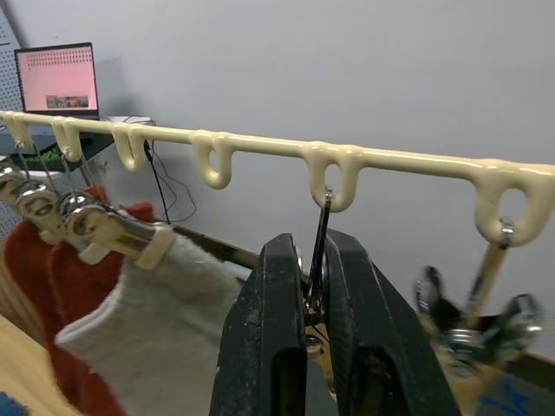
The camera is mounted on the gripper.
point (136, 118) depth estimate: 1047 millimeters.
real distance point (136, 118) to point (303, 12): 596 millimeters.
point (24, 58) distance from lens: 1090 millimeters.
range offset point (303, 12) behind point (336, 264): 686 millimeters.
